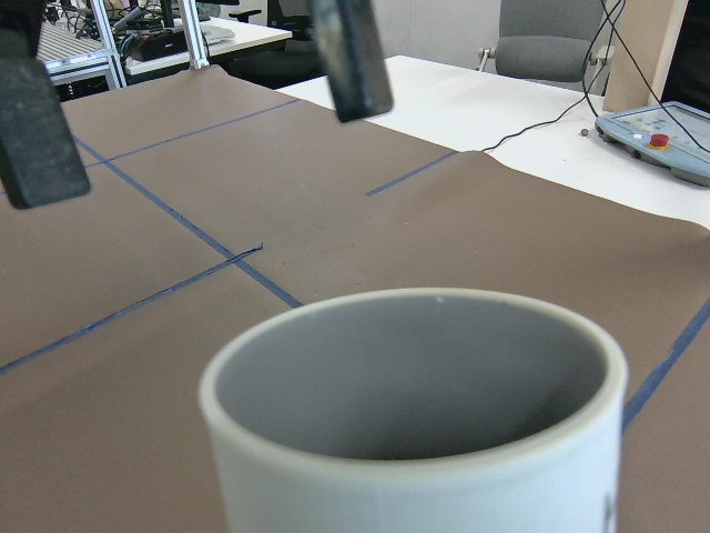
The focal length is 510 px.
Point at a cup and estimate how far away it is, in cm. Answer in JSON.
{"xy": [403, 410], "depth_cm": 14.9}
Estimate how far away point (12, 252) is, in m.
0.618
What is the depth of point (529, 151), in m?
1.022
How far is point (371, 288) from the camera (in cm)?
52.4
